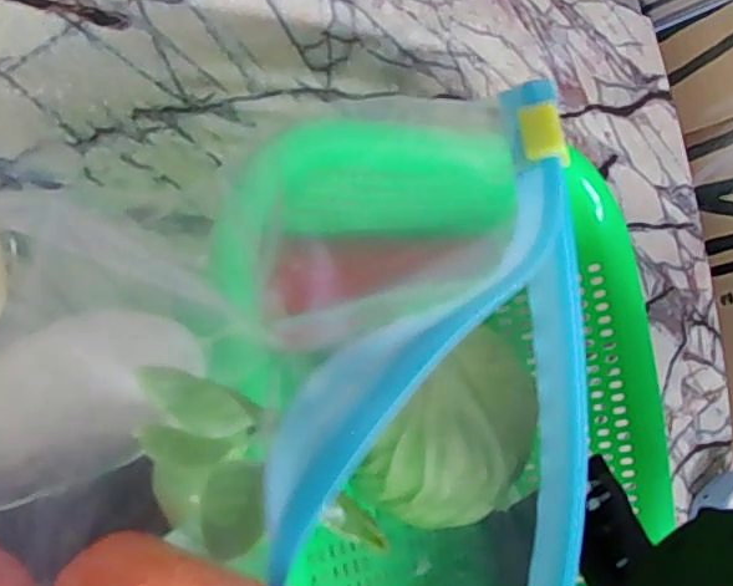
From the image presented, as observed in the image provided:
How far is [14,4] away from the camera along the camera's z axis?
1.074 ft

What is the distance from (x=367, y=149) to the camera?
318mm

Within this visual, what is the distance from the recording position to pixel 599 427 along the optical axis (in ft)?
1.464

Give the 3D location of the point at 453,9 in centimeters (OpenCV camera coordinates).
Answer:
(6.2, -19.1, 54.3)

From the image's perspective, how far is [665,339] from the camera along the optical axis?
660 mm

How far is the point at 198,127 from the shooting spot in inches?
15.14

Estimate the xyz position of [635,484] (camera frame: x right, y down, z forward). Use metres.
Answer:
(0.151, 0.108, 0.436)

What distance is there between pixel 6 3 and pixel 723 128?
27.80 inches

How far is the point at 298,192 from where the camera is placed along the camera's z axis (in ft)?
0.993

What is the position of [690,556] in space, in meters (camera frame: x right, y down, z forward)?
(0.117, 0.095, 0.269)

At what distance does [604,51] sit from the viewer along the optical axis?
2.245 ft

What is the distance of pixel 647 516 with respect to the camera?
430mm

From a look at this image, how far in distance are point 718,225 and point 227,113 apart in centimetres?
59.2

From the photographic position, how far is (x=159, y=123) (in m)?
0.370

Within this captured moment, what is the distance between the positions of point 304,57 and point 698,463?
1.608 ft
